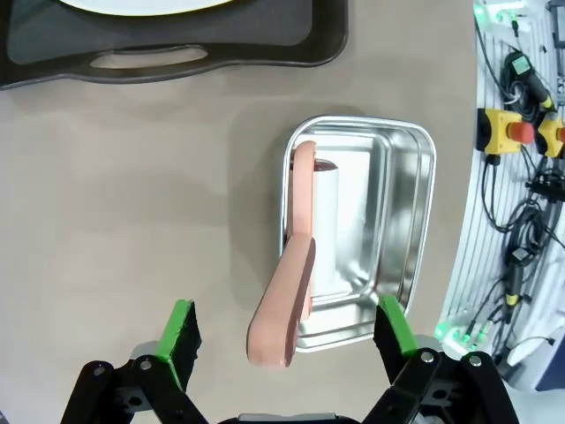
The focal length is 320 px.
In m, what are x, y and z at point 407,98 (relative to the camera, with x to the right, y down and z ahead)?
(0.119, -0.112, 0.274)

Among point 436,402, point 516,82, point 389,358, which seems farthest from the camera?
point 516,82

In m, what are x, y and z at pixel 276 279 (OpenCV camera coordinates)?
(-0.003, 0.034, 0.169)

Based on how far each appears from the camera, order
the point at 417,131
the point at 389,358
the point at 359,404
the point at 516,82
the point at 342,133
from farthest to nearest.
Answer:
the point at 516,82
the point at 359,404
the point at 342,133
the point at 417,131
the point at 389,358

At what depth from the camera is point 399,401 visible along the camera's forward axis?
0.074 m

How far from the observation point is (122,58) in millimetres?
198

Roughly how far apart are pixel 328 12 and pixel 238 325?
284 millimetres

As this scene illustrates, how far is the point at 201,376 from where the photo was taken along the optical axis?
29.7cm

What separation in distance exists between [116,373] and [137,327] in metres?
0.194

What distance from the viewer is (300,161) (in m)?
0.203

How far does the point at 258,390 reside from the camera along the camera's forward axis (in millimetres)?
325

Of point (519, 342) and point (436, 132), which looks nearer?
point (436, 132)

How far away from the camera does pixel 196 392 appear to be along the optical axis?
30.2cm

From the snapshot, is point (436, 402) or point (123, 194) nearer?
point (436, 402)

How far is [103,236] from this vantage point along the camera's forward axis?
0.231 m

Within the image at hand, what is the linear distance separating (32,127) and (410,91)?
332 mm

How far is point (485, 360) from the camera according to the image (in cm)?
8.6

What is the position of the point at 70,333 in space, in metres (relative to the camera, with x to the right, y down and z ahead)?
(-0.200, 0.110, 0.242)

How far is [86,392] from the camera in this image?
0.248 ft

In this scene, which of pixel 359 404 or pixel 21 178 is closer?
pixel 21 178

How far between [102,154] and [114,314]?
0.463 feet

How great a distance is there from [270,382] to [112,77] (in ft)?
1.078

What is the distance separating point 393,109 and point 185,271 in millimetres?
235
